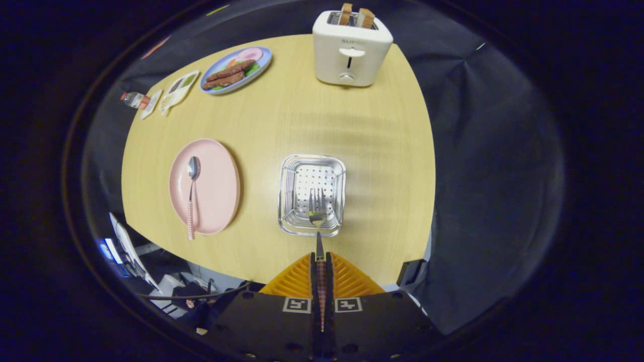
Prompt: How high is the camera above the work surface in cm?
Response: 27.8 centimeters.

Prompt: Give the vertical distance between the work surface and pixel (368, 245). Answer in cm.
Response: 0.0 centimeters.

